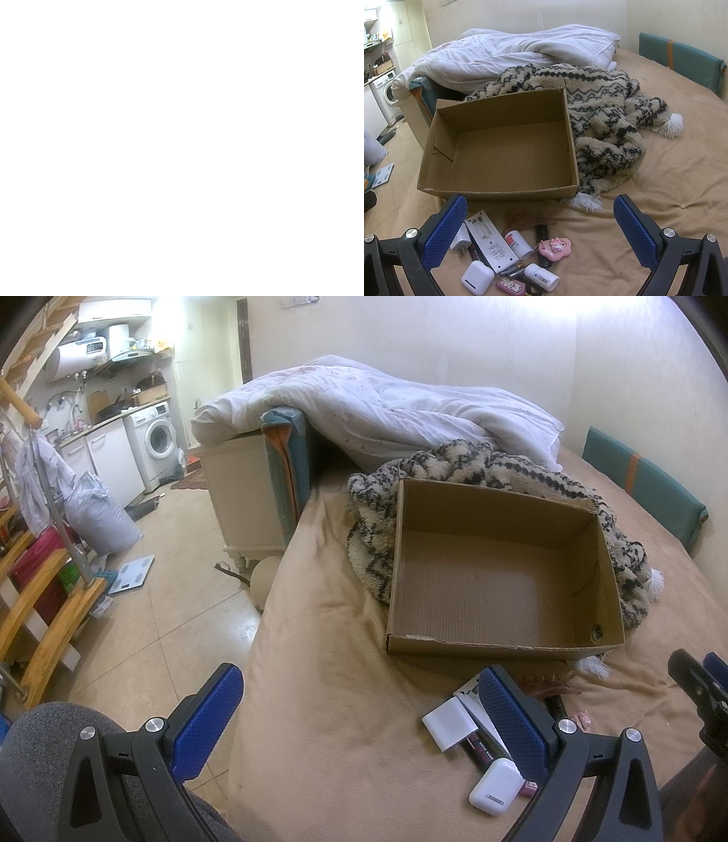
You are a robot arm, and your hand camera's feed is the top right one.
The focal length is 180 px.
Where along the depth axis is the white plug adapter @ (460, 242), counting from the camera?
23.9 cm
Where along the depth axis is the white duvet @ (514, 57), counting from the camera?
63.7 cm
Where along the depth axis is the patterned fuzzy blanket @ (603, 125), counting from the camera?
35.9 cm
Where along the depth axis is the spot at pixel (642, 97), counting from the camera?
44.3 cm
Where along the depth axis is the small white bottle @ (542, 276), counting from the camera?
19.3 cm
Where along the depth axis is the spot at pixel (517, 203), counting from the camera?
31.3 cm
